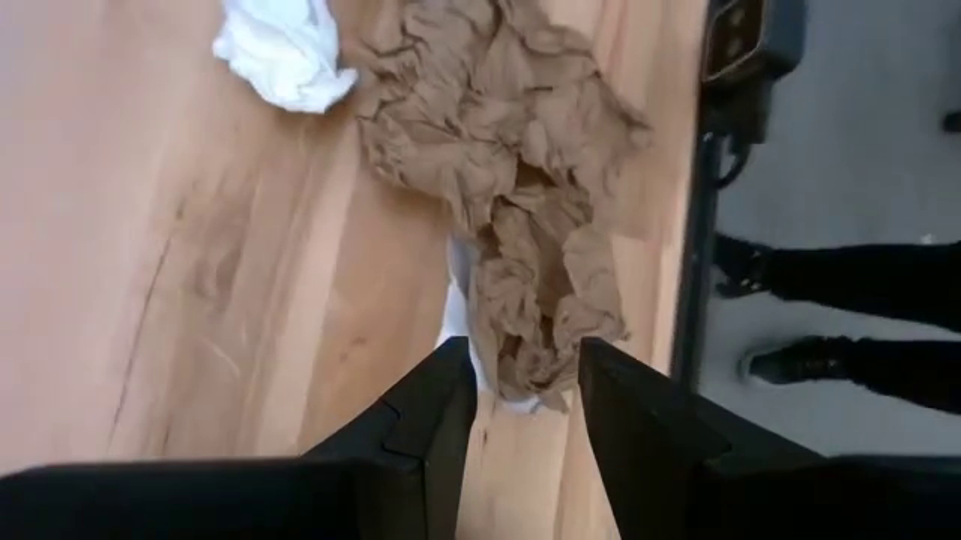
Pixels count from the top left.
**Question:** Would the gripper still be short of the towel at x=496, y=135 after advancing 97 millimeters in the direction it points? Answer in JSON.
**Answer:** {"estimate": true}

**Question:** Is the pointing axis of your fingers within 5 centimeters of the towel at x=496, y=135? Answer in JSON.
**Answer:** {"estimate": true}

